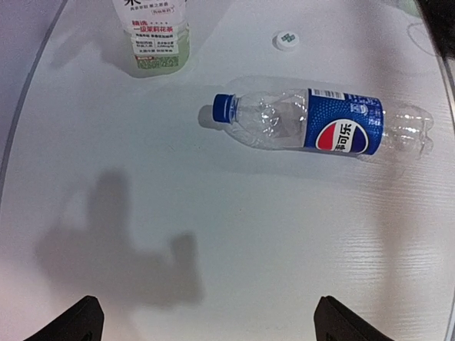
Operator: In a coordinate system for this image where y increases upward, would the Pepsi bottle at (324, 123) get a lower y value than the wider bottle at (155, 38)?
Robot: Yes.
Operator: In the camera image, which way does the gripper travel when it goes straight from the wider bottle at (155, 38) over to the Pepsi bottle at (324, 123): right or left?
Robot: Right.
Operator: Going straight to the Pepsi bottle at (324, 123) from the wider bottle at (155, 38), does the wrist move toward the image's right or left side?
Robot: Right.
